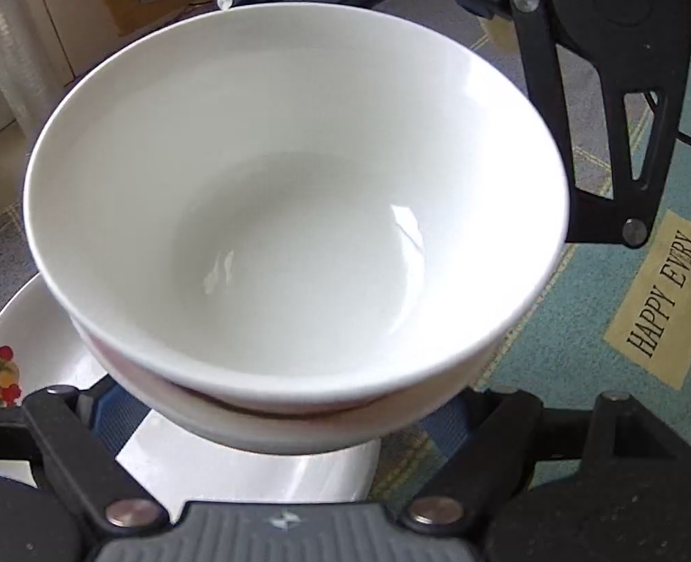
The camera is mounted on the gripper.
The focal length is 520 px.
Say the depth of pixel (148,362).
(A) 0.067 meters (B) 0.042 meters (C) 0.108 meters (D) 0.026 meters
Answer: (A)
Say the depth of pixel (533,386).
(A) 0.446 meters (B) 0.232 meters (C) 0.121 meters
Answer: (B)
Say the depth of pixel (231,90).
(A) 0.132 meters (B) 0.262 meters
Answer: (A)
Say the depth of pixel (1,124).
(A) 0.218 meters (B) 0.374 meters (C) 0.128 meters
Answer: (B)
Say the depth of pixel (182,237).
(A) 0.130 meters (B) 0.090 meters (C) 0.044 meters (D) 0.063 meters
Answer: (A)
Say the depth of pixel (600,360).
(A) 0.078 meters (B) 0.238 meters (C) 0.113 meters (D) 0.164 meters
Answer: (B)
